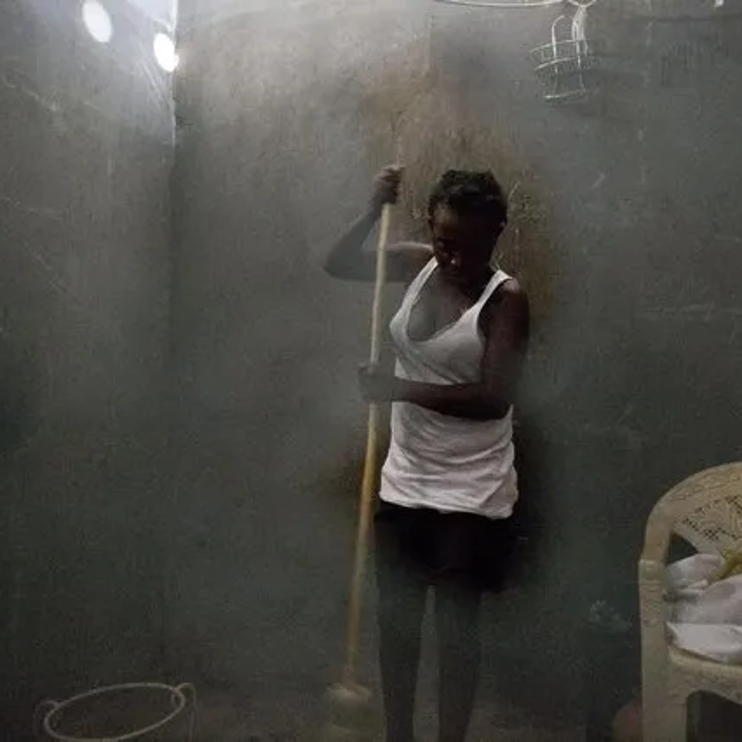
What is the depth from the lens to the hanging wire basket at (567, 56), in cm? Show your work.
Edge pixels: (564, 0), (561, 100)
Actual size across the view ≈ 33.8 cm
Size in pixels = √((564 − 561)² + (100 − 0)²) = 100 px
Focal length ≈ 770 px
Depth = focal length × actual size / size in pixels = 770 × 33.8 / 100 = 260.3 cm
